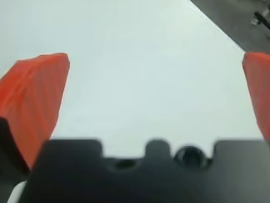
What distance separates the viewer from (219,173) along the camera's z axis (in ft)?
0.173

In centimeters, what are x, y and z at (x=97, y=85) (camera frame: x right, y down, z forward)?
(-4.9, -2.2, 33.7)

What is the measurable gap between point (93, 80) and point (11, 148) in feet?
0.858

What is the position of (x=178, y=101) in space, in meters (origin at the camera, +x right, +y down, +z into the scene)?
(0.067, 0.000, 0.379)

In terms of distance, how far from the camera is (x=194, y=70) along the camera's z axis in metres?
0.441

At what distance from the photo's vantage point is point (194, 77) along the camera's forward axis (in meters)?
0.431

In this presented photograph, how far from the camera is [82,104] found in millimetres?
311

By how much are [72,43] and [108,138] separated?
0.154 meters

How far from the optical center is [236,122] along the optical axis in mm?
403

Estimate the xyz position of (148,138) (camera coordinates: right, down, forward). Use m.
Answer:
(0.017, 0.046, 0.319)

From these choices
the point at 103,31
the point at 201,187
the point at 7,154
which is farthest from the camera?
the point at 103,31

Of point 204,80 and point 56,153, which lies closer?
point 56,153

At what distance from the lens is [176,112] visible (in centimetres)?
36.4

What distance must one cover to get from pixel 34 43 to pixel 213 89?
294 millimetres

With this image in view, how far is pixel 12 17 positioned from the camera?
348 millimetres

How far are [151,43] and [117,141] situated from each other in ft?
0.686

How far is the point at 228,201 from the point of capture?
0.048m

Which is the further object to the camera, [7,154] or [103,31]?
[103,31]

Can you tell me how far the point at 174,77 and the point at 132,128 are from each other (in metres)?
0.136

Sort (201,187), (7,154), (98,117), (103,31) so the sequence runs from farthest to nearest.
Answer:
(103,31) → (98,117) → (7,154) → (201,187)

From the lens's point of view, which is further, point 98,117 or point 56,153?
point 98,117

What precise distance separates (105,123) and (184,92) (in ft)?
0.498

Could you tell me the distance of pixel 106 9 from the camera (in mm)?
444
